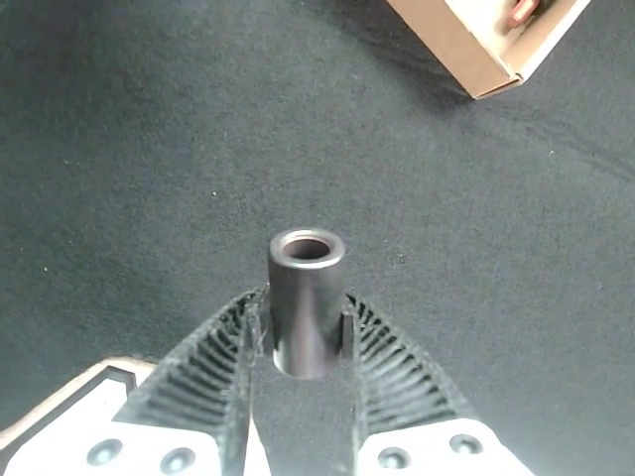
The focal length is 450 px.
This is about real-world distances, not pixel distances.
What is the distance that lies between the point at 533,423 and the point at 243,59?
28.4 centimetres

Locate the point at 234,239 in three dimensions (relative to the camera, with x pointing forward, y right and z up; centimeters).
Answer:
(24.0, -4.2, -0.4)

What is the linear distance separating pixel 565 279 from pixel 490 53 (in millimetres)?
157

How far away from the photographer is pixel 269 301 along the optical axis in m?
0.123

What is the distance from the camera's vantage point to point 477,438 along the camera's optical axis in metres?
0.077

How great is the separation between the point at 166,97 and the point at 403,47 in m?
0.138

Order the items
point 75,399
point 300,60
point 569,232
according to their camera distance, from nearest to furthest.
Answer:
1. point 75,399
2. point 300,60
3. point 569,232

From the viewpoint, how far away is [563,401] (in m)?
0.296

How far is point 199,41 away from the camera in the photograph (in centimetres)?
23.4

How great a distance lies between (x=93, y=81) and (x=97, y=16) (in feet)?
0.106

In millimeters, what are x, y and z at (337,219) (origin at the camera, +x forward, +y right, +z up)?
(254, 14, 7)

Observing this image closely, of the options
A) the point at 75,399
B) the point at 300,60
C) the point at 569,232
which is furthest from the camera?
the point at 569,232

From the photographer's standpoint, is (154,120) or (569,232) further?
(569,232)

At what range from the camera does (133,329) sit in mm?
227

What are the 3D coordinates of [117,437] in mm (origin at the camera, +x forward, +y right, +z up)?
(76, -33, -35)

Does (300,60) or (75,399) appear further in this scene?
(300,60)

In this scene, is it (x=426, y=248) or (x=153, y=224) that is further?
(x=426, y=248)

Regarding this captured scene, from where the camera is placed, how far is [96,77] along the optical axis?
0.727 feet

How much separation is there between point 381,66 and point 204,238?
140 millimetres

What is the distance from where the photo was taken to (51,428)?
20.5 cm

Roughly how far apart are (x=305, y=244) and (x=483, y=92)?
0.637 ft

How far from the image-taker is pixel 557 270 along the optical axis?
0.963ft

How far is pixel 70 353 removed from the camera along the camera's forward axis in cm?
22.0
